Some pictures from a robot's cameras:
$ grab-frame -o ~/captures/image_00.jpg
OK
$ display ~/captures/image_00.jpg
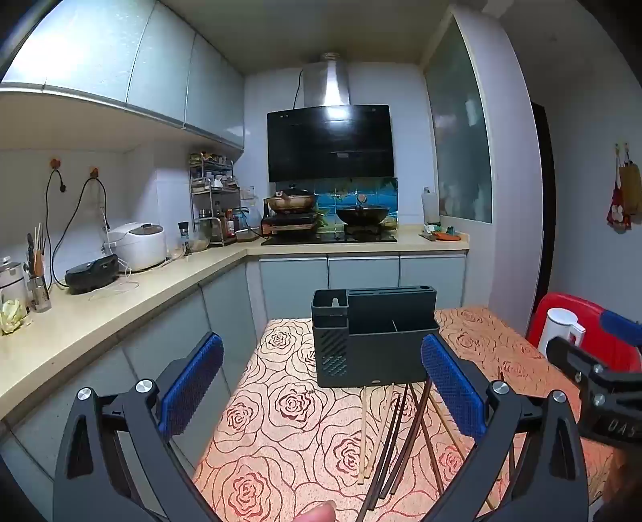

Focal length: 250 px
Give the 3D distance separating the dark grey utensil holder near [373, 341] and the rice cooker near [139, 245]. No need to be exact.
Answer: Around 101 centimeters.
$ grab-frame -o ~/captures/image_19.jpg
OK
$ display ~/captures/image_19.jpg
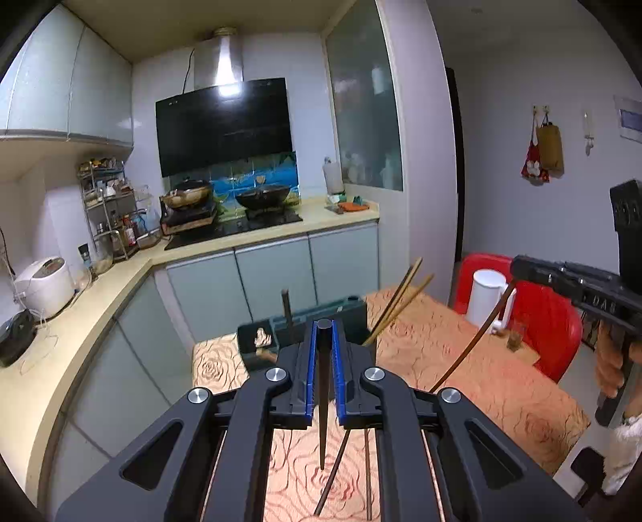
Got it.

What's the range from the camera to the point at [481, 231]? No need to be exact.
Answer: Around 202 centimeters.
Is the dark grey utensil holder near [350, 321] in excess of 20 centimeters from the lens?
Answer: Yes.
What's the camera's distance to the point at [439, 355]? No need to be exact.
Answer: Around 46 centimeters.
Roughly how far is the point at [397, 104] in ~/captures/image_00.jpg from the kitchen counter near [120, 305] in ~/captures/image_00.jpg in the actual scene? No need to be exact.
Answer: Around 198 centimeters.
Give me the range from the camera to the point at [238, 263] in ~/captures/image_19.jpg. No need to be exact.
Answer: Around 115 centimeters.
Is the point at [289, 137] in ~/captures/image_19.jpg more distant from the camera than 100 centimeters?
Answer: Yes.
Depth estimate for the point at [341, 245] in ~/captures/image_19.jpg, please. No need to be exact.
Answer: Around 128 centimeters.
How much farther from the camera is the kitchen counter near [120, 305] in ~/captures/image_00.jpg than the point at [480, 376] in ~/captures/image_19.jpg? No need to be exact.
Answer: 14 centimeters.
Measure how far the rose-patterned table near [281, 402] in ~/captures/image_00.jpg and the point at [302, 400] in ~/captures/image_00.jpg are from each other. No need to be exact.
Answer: Around 4 centimeters.
